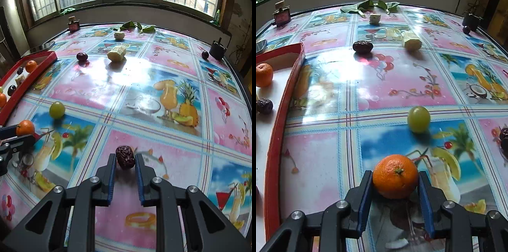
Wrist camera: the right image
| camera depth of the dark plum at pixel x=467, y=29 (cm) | 34.4 |
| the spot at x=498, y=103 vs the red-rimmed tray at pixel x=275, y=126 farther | spot at x=498, y=103 |
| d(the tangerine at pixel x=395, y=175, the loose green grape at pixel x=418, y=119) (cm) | 6.3 |
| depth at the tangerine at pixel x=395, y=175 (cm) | 9.9 |
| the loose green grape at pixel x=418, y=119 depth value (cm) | 14.1 |
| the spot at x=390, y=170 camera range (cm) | 10.1 |
